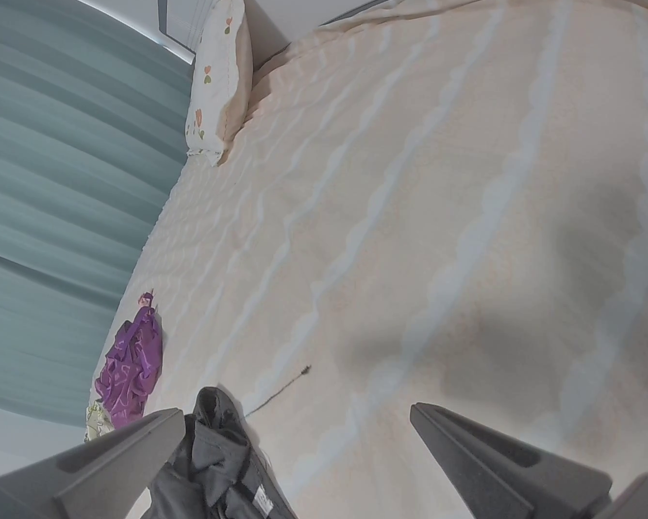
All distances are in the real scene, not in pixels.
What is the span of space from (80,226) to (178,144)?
0.785m

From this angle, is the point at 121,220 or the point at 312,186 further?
the point at 121,220

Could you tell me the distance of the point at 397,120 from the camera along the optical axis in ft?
0.667

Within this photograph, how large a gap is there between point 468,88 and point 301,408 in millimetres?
266

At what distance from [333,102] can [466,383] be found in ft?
1.055

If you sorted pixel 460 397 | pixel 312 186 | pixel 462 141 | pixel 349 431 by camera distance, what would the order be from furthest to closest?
pixel 312 186, pixel 462 141, pixel 349 431, pixel 460 397

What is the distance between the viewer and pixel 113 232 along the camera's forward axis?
1231 mm

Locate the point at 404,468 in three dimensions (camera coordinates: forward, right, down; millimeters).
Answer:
(98, 43, 101)

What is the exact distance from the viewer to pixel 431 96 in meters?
0.188

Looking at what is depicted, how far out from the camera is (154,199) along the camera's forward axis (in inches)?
51.84

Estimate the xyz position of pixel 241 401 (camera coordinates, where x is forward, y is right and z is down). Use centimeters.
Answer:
(19.2, -7.0, 12.4)

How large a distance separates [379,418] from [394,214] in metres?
0.124

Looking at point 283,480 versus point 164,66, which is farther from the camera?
point 164,66

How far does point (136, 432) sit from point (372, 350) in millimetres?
121

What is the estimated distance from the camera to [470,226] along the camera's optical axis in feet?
0.425

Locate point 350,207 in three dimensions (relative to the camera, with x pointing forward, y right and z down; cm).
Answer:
(19.9, 2.1, -4.1)

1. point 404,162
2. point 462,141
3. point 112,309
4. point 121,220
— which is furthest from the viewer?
point 112,309

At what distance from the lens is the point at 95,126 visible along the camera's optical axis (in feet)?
3.123

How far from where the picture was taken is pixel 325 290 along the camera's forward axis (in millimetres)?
181

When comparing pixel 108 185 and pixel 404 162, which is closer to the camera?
pixel 404 162

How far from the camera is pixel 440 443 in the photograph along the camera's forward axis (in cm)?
6.6

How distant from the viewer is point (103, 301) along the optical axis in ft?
4.344

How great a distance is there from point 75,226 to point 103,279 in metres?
0.403
